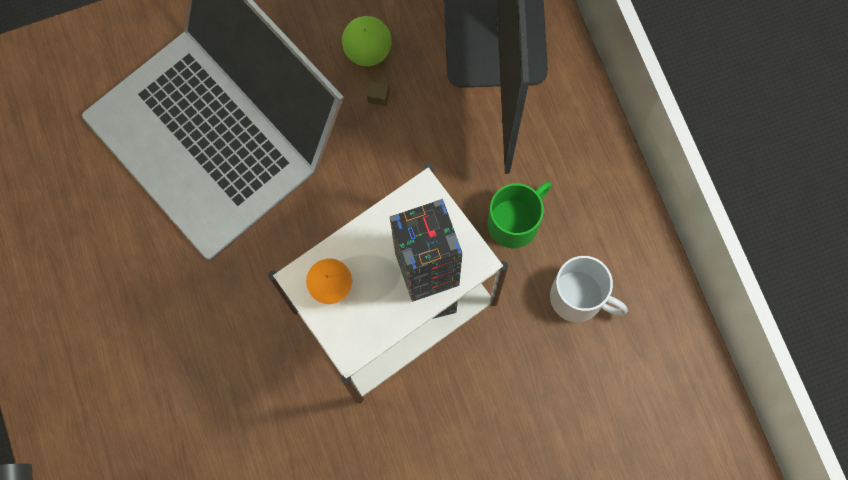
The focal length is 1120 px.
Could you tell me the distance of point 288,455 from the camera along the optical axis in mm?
1739

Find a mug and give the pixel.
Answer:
[583, 290]

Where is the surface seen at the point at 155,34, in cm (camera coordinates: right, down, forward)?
(-46.0, -35.2, 191.5)

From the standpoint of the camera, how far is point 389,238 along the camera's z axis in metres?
1.552

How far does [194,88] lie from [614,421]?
0.879 metres

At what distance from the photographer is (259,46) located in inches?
68.94

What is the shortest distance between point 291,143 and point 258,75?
12.3cm

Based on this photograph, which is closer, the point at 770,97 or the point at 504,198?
the point at 504,198

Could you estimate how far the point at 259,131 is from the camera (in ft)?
6.094

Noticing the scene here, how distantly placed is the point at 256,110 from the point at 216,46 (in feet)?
0.403

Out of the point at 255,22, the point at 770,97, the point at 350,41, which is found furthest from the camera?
the point at 770,97

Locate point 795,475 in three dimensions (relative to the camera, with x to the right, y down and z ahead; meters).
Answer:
(0.565, 0.358, 1.702)

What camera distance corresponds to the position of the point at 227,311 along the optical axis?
1.796m

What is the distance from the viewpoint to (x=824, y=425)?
2509mm

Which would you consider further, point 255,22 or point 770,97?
point 770,97

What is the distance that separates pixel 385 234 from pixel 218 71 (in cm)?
52.1

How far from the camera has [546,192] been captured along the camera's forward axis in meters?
1.803

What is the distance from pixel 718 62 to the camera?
8.938 feet
